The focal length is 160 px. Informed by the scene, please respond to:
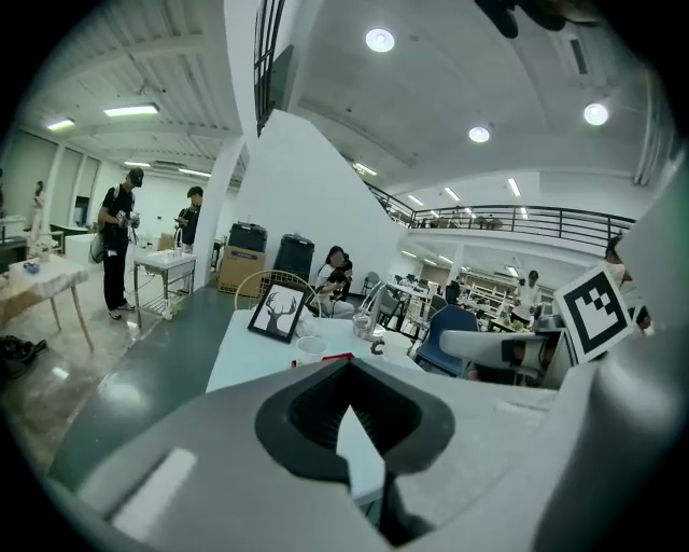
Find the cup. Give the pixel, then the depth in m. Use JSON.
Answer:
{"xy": [311, 348], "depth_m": 0.383}

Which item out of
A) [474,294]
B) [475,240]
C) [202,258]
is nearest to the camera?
[202,258]

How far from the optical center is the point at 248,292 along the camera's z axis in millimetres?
2220

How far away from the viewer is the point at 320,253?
3.248 m

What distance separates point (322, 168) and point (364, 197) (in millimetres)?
1125

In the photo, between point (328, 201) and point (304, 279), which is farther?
point (328, 201)

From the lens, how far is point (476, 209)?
382.3 cm

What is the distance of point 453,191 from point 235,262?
6050mm

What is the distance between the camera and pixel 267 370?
0.342 m

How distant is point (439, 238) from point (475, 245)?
1066 mm

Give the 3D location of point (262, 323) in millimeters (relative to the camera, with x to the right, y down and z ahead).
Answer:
(-274, 151, 487)

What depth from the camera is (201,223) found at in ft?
5.706

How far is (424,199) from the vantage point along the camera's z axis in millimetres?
5179

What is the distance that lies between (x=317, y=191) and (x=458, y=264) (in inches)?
157.36

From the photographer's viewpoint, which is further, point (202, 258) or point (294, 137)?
point (294, 137)

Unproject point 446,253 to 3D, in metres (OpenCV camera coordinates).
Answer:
(3.223, -0.772, 4.729)

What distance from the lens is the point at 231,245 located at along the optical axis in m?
2.117

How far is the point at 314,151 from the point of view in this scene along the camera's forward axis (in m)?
2.757
